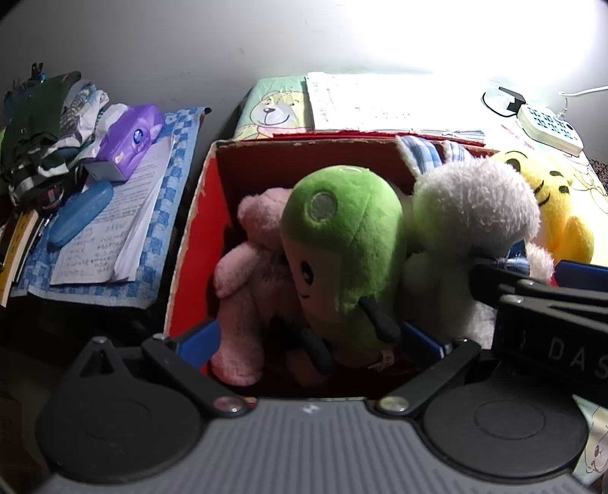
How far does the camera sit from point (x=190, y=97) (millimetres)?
536 millimetres
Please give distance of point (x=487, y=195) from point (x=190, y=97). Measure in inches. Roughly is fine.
26 inches
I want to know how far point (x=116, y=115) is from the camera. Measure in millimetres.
379 millimetres
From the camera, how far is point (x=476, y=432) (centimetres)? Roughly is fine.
4 centimetres
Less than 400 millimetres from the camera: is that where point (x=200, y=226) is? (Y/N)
Y
